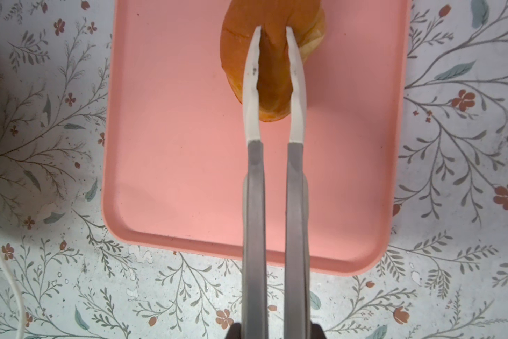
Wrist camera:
In this photo, with respect to the brown round bun at pixel [272, 54], does the pink tray at pixel [179, 145] appear left or right? Answer: left
If the robot picked up the pink tray at pixel [179, 145] and carried it over to the brown round bun at pixel [272, 54], would it move up or down in the image? Answer: up
To reach the pink tray at pixel [179, 145], which is stationary, would the brown round bun at pixel [272, 54] move closer to the camera or farther from the camera? Answer: farther
